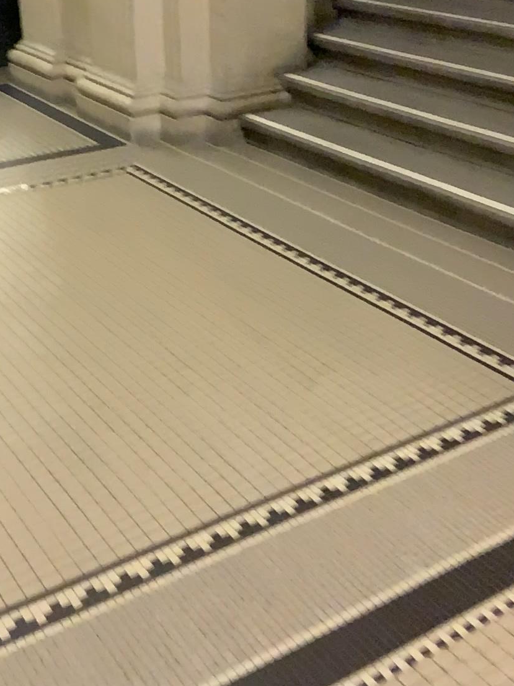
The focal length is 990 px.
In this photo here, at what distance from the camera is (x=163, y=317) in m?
3.36

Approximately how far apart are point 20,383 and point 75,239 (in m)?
1.17

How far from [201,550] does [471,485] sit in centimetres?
70

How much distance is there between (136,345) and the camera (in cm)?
317

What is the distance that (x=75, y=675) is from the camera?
76.8 inches

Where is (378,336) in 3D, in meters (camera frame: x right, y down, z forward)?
(0.39, -0.02, 3.23)

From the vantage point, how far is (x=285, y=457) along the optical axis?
260 cm

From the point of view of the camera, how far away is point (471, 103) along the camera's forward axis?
4.64 meters

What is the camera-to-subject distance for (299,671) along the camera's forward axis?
195 cm

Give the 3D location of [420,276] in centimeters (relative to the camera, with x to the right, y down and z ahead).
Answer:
(60, -25, 364)

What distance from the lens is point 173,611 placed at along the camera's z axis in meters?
2.10

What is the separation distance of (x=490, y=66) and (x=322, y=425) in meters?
2.54

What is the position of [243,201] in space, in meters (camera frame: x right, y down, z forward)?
(-0.06, -0.63, 4.38)

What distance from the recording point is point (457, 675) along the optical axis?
1951 millimetres

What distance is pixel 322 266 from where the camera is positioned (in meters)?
3.73
